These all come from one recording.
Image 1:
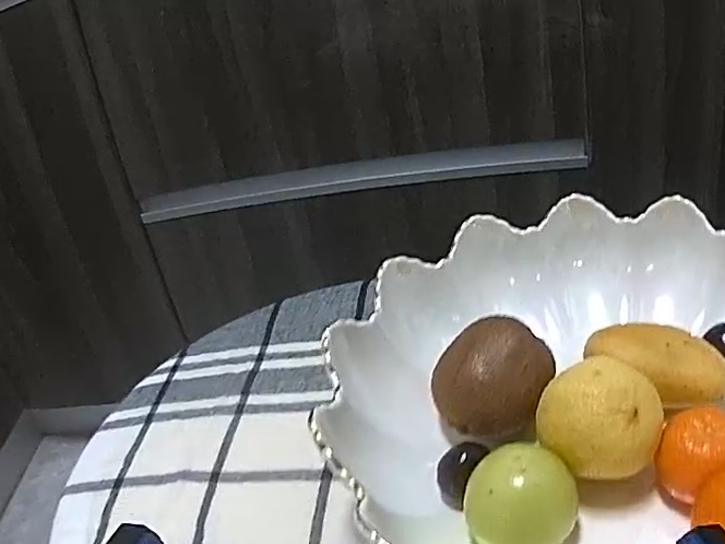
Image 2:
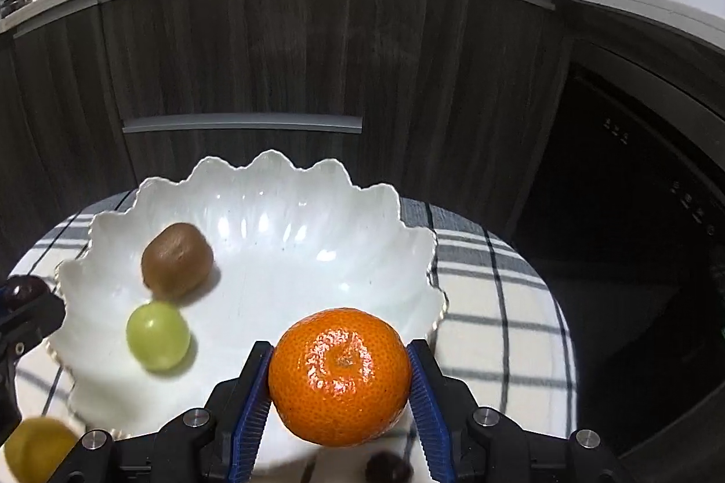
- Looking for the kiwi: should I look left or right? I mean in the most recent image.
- left
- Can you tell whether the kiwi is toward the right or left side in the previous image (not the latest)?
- right
